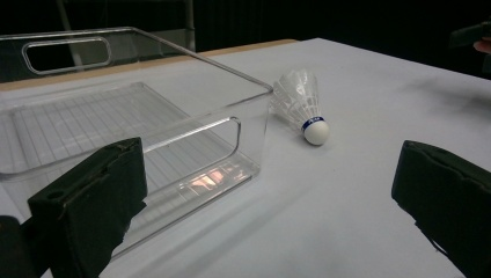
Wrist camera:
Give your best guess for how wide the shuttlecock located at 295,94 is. 4.6 cm
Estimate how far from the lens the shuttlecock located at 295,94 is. The camera is 27.4 cm from the shuttlecock located at 295,94.
